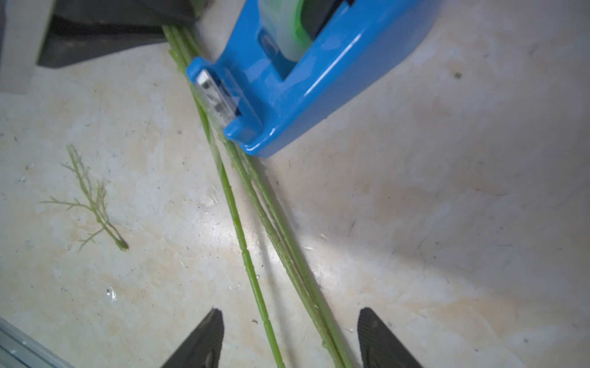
**Which way would a fan aimed from the pale roll near (280, 28) at the loose green sprig near (93, 204) push the air, left or right as seen by the camera?
(A) left
(B) right**
(A)

**If the loose green sprig near (93, 204) were stacked directly on top of the blue dispenser near (304, 96), which way would the loose green sprig near (93, 204) have to shift sideways in the image: left or right?
(A) right
(B) left**
(A)

